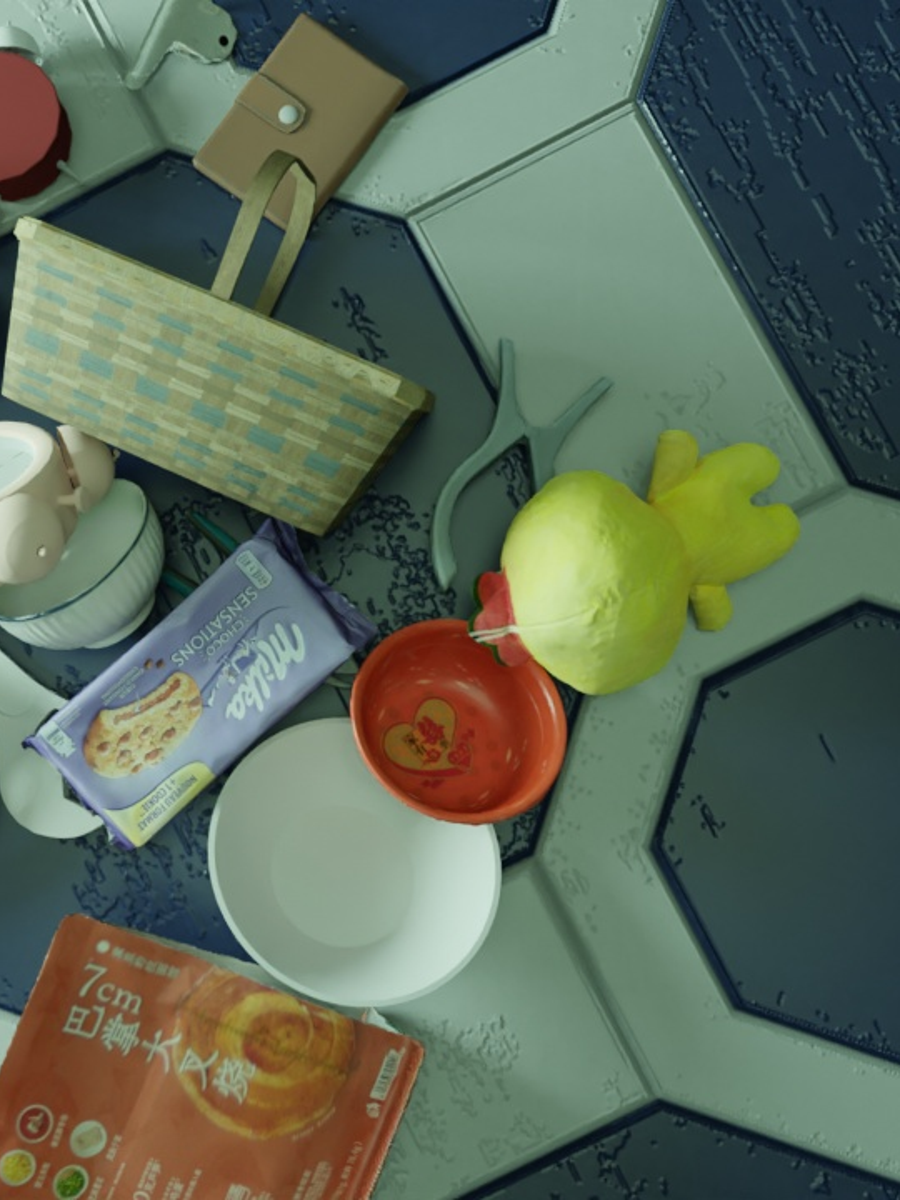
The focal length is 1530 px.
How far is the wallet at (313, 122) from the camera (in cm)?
97.4
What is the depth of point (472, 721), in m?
0.887
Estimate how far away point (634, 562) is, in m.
0.850
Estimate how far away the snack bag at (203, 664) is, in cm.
91.3
